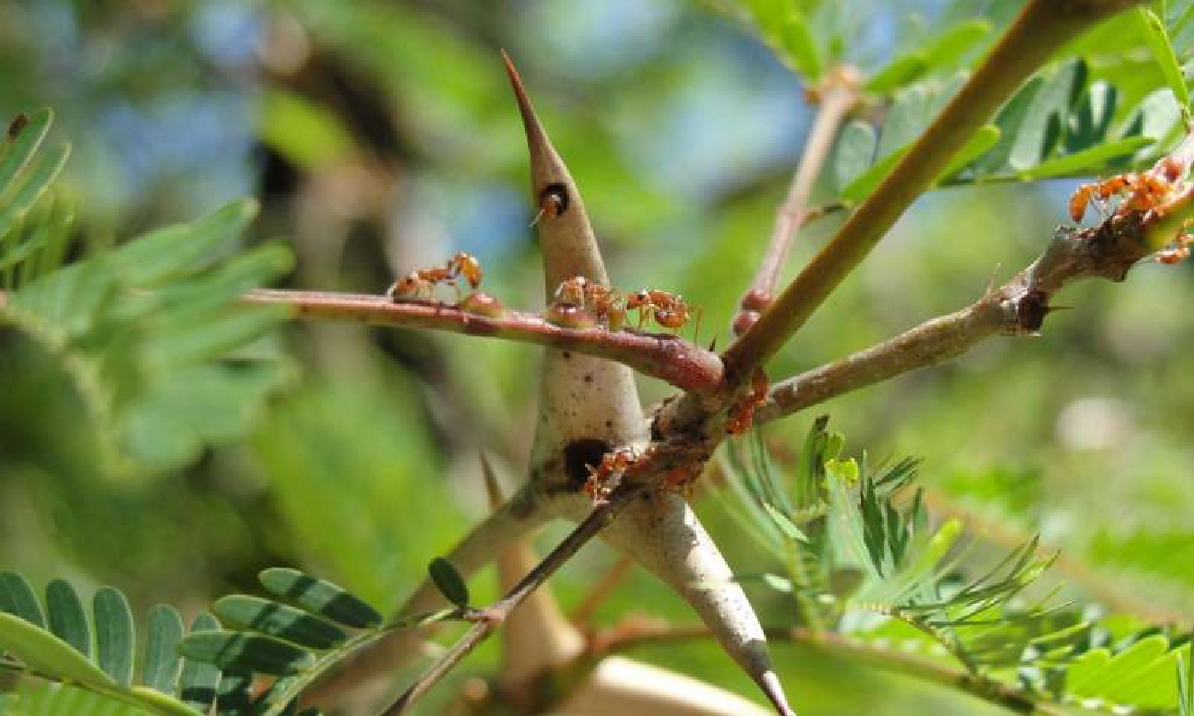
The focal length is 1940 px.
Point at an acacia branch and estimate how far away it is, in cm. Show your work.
Position in the image: (521, 328)
Opposite edges: (248, 293), (718, 364)
Size in pixels = √((718 − 248)² + (364 − 293)²) = 475 px
Real size ≈ 2.4 cm
Distance = focal length × real size ÷ size in pixels = 1940 × 2.4 ÷ 475 = 9.8 cm
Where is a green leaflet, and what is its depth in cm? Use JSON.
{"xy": [1087, 158], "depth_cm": 12.2}
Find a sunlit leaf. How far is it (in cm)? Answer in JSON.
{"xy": [245, 652], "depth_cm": 10.3}
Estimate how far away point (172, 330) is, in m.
0.12
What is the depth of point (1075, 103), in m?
0.13
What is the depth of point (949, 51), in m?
0.14
